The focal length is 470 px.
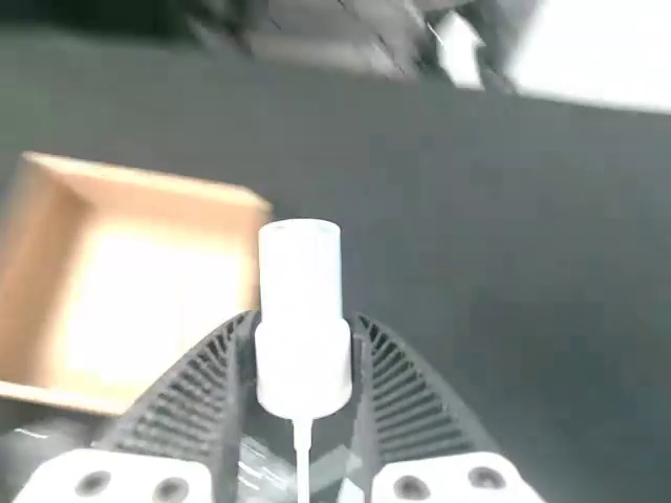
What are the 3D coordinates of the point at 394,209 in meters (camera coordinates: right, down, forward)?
(0.051, -0.029, 0.375)

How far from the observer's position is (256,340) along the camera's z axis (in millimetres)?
121

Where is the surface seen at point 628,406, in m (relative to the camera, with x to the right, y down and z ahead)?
(0.205, 0.110, 0.327)

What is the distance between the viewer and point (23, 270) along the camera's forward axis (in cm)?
33.0

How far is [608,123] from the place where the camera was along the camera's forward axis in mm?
419

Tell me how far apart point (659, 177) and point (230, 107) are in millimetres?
369

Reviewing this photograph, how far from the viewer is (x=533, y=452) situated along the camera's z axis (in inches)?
12.34

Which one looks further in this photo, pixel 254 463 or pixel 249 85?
pixel 249 85

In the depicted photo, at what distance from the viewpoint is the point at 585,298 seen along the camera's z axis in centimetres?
35.7

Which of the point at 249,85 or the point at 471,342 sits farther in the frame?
the point at 249,85

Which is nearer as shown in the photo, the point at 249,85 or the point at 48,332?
the point at 48,332

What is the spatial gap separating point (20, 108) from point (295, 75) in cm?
23.1

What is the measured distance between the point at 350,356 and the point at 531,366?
257 mm

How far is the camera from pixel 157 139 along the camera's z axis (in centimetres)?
39.0

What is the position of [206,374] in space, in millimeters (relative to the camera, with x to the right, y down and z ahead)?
(-27, 28, 102)

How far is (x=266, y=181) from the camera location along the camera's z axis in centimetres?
37.9

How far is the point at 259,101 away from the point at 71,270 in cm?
20.1

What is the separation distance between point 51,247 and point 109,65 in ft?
0.571

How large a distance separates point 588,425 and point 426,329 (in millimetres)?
123

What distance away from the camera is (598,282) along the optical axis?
0.363 metres

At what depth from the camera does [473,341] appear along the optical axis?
1.109 feet
